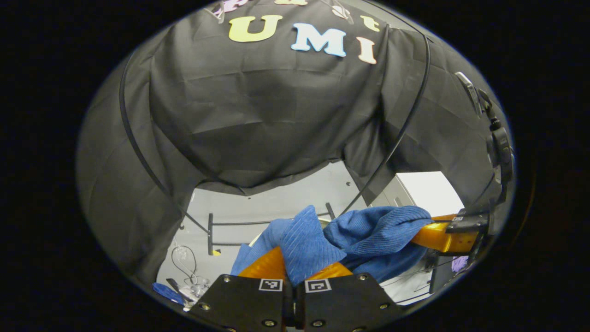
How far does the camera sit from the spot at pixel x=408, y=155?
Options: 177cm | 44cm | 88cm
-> 88cm
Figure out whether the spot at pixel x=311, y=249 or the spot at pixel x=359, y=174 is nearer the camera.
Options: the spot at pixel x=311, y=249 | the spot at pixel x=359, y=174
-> the spot at pixel x=311, y=249
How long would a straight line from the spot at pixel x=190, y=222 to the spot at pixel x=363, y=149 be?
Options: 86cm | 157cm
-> 157cm
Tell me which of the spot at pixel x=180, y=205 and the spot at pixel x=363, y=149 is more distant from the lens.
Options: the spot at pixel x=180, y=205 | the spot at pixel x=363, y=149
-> the spot at pixel x=363, y=149
